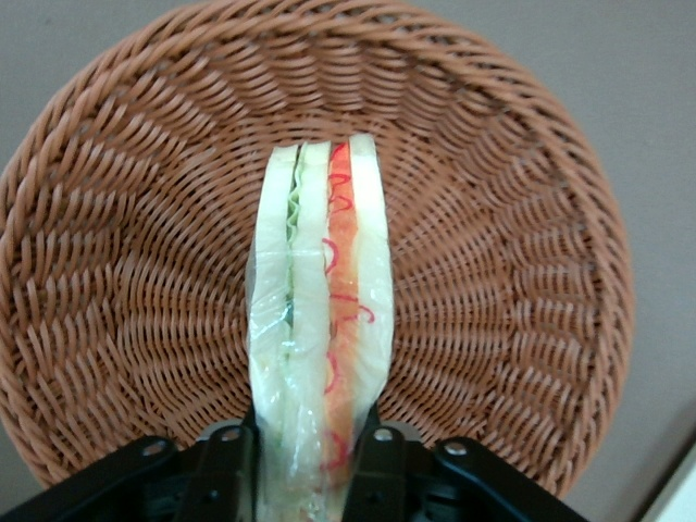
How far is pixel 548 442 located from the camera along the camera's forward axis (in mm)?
210

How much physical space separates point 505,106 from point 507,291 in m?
0.10

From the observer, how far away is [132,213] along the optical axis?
221 millimetres

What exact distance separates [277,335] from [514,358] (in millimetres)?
153

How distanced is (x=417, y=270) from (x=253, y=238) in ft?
0.34

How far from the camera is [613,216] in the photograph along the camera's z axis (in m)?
0.18

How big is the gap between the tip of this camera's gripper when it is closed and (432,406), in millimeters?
105

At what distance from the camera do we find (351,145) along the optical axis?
170 mm

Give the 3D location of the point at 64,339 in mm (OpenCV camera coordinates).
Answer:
(-146, 37, 214)

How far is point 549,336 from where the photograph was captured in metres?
0.22

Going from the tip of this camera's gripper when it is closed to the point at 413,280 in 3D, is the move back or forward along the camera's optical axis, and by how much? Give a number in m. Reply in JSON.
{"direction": "forward", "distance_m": 0.066}

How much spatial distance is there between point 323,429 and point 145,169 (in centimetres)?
15.9

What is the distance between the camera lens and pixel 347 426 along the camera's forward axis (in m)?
0.13

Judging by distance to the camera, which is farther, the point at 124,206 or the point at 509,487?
the point at 124,206

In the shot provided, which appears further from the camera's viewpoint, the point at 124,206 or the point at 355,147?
the point at 124,206

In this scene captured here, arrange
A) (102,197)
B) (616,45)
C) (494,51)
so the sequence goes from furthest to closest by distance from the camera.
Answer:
(616,45)
(102,197)
(494,51)

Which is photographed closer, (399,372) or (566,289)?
(566,289)

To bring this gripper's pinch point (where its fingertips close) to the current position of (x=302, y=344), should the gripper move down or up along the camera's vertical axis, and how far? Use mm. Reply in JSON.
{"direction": "up", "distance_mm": 27}

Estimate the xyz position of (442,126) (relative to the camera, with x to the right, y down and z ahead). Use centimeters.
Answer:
(4.4, -6.8, 20.5)

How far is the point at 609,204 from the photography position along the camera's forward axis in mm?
180

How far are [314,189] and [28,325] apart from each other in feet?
0.51

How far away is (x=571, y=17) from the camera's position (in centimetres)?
22.3

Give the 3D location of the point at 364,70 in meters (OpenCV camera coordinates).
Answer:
(0.006, -0.087, 0.187)

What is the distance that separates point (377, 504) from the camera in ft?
0.28

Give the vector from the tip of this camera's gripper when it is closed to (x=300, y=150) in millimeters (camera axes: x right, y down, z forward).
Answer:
(-8, -99, 6)

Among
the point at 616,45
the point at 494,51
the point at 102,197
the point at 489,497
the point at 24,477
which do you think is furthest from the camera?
the point at 24,477

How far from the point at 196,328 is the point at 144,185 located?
0.268 ft
